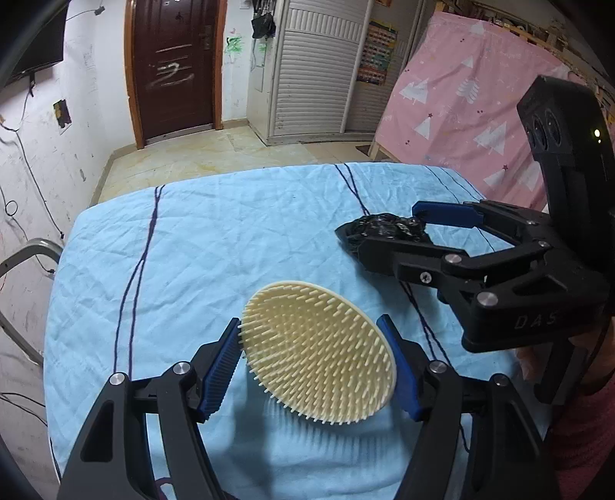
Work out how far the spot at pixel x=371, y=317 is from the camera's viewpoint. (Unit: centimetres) approx. 15.4 centimetres
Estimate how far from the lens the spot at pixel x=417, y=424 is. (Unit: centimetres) approx. 10.7 centimetres
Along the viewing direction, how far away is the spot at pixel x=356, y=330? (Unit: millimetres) approx. 87 millimetres
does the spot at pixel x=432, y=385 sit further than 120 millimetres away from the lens no
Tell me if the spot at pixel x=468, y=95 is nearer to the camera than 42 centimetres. no
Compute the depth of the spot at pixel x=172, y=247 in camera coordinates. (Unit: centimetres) approx. 16.3 centimetres
